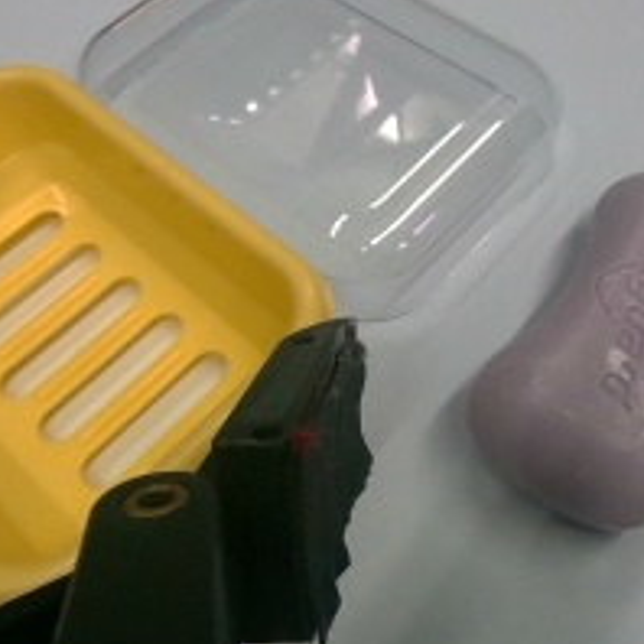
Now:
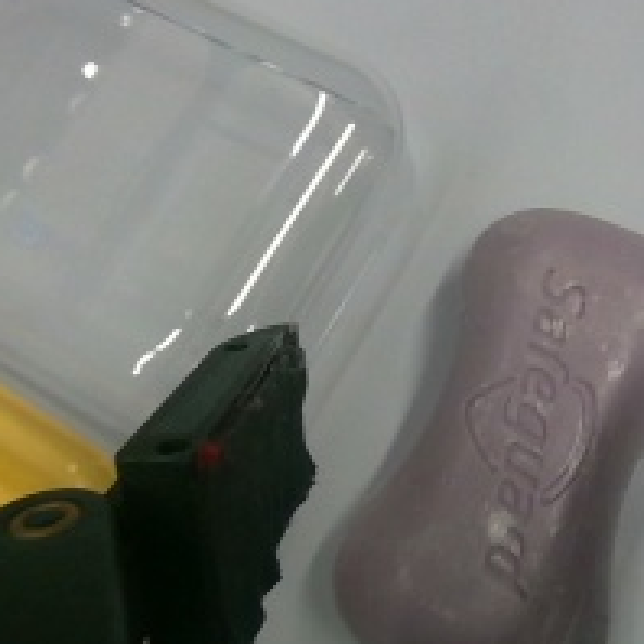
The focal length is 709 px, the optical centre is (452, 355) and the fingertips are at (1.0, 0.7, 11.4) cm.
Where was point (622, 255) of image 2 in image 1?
out of view
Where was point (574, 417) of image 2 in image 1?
out of view
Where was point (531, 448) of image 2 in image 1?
out of view
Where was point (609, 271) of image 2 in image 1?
out of view
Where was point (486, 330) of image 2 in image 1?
[617, 232]
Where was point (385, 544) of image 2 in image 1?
[525, 360]
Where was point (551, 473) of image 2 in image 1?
out of view
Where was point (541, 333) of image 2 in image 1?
out of view
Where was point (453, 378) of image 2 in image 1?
[590, 260]
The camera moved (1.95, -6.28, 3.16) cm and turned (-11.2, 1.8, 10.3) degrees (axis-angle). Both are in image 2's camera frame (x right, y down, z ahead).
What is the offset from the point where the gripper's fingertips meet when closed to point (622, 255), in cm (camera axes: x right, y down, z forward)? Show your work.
Same point in image 1: out of view, so can't triangulate
Estimated depth ≈ 13.0 cm
Right of the camera = (x − centre x) × depth / focal length = (622 − 452) × 13.0 / 709 = 3.1 cm
Down from the camera = (y − centre y) × depth / focal length = (255 − 355) × 13.0 / 709 = -1.8 cm
From the fingertips = (right, down, depth) − fingertips = (3.1, -1.8, 13.0) − (1.0, 0.7, 11.4) = (2.1, -2.5, 1.6) cm
Between the fingers? no
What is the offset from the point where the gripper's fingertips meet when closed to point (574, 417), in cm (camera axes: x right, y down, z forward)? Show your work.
Same point in image 1: out of view, so can't triangulate
Estimated depth ≈ 12.2 cm
Right of the camera = (x − centre x) × depth / focal length = (574 − 452) × 12.2 / 709 = 2.1 cm
Down from the camera = (y − centre y) × depth / focal length = (417 − 355) × 12.2 / 709 = 1.1 cm
From the fingertips = (right, down, depth) − fingertips = (2.1, 1.1, 12.2) − (1.0, 0.7, 11.4) = (1.1, 0.4, 0.8) cm
Between the fingers? maybe
